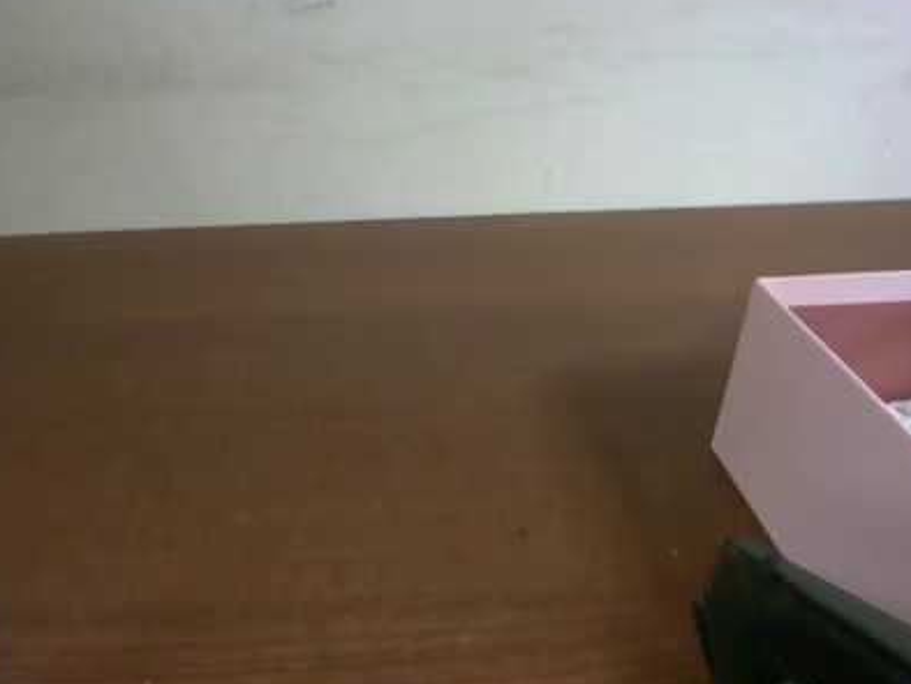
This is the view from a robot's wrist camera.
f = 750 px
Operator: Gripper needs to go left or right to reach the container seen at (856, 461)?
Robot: right
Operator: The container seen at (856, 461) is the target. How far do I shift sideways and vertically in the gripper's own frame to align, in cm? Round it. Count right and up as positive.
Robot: 18, -9
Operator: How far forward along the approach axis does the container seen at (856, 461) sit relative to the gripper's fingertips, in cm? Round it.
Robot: 14
